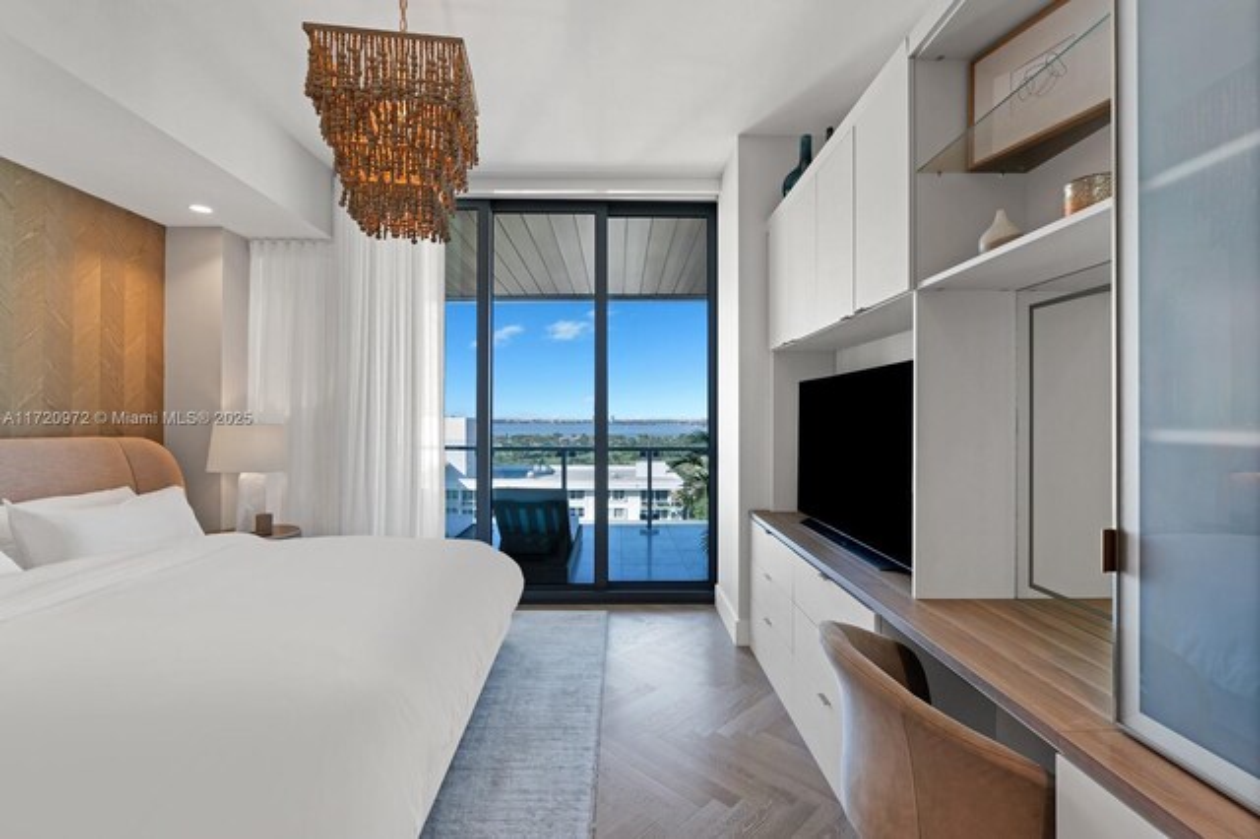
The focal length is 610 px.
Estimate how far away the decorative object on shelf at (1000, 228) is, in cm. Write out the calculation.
Edge pixels: (978, 251), (1014, 222)
Actual span ≈ 11.7 cm
Span in the image = √((1014 − 978)² + (251 − 222)²) = 46 px
Distance = focal length × actual span / span in the image = 610 × 11.7 / 46 = 155.2 cm
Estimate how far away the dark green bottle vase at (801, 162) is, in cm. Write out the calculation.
Edge pixels: (810, 134), (784, 197)
Actual span ≈ 34.7 cm
Span in the image = √((810 − 784)² + (197 − 134)²) = 68 px
Distance = focal length × actual span / span in the image = 610 × 34.7 / 68 = 311.3 cm
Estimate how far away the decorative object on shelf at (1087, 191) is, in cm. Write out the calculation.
Edge pixels: (1062, 201), (1111, 180)
Actual span ≈ 11.2 cm
Span in the image = √((1111 − 1062)² + (201 − 180)²) = 53 px
Distance = focal length × actual span / span in the image = 610 × 11.2 / 53 = 128.9 cm
